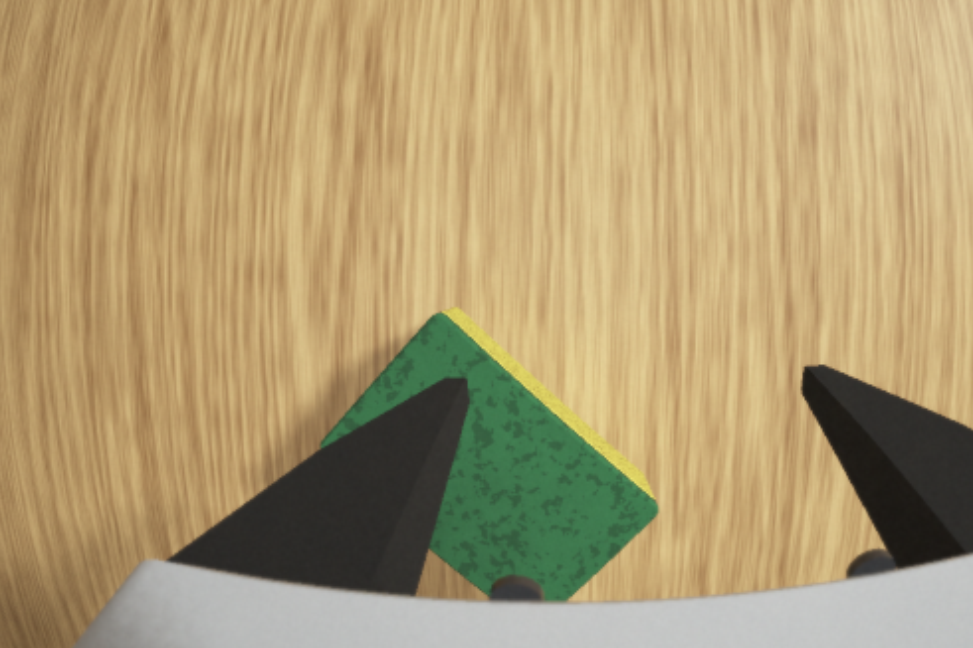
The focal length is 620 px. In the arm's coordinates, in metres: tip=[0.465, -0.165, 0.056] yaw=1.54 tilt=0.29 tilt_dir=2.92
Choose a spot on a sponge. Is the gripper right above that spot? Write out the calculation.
Sponge: pixel (514, 466)
Going straight down, the gripper lands at: (598, 333)
Error right in the image ≈ -0.031 m
Error up in the image ≈ -0.039 m
Image right, in the arm's axes = (cos(yaw), sin(yaw)) = (cos(1.54), sin(1.54)) = (0.031, 1.000)
Image up, in the arm's axes = (-sin(yaw), cos(yaw)) = (-1.000, 0.031)
Move = error right × image right + error up × image up = -0.031 × (0.031, 1.000) + (-0.039) × (-1.000, 0.031) = (0.038, -0.032) m
Goal = tip + move = (0.465, -0.165) + (0.038, -0.032) = (0.503, -0.197) m
Distance to move = √(0.038² + (-0.032)²) = 0.050 m
Lined up (within 0.02 m)? 0.050 ≥ 0.02, so no
